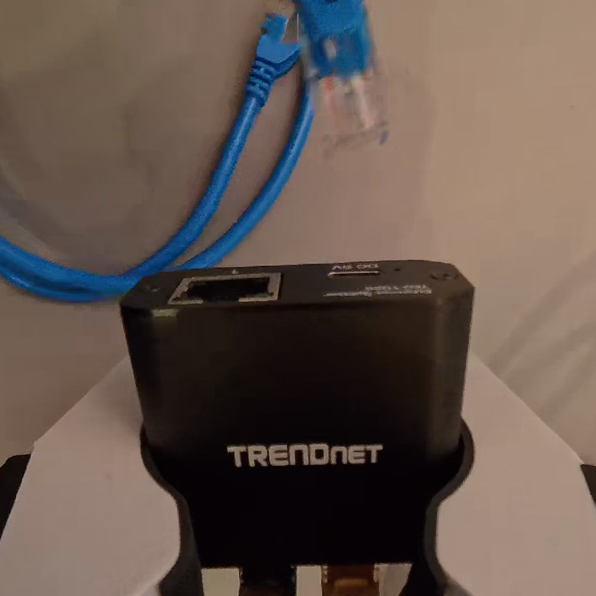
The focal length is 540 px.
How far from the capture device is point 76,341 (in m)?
0.192

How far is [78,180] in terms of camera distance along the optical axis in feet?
0.644

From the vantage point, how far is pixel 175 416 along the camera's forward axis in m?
0.083

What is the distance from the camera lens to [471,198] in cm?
21.4
